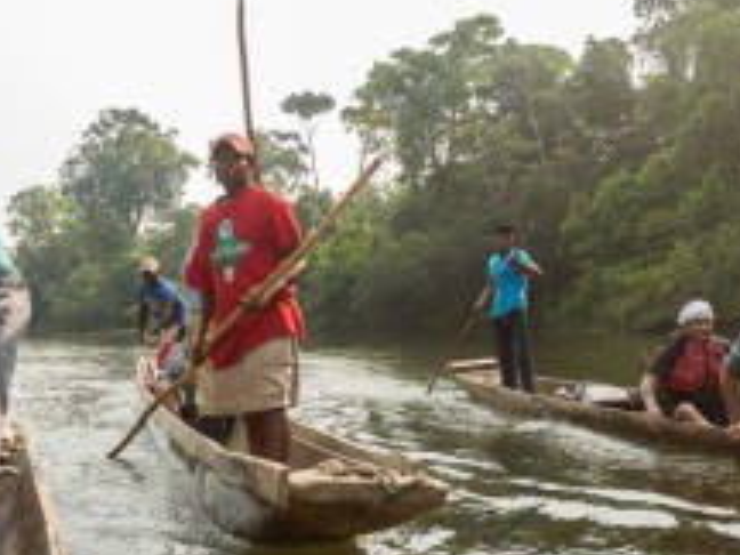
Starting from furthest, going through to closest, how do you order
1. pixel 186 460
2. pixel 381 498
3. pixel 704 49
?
pixel 704 49 → pixel 186 460 → pixel 381 498

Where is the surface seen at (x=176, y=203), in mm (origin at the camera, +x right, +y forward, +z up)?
(-13411, 78848, 5390)

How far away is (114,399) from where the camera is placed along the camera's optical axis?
1593 centimetres

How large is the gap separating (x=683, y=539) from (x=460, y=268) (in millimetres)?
34389

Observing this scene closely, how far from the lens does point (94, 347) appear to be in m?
36.8

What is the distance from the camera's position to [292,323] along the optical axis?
18.5ft

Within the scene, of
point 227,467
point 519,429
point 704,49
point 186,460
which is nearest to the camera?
point 227,467

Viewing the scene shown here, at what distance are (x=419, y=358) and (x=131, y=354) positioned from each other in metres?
11.3

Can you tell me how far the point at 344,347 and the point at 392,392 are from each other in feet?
45.5

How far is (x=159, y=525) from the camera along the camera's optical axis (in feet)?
21.2

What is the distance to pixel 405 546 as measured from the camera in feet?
18.2

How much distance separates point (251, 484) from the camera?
4858 millimetres

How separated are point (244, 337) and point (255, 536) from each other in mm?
1052

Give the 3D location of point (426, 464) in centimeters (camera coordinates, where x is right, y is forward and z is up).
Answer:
(47, 808, -146)

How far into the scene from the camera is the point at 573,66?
42159 millimetres

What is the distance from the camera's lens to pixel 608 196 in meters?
33.9

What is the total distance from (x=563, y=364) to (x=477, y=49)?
32.3m

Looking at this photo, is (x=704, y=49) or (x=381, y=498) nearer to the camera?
(x=381, y=498)

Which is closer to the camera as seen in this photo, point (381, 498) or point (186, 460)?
point (381, 498)

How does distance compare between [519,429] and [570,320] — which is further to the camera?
[570,320]

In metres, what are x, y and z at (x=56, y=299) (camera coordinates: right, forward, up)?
(-19.57, 71.93, -1.42)

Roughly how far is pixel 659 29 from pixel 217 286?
128ft

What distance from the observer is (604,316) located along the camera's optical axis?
32802mm
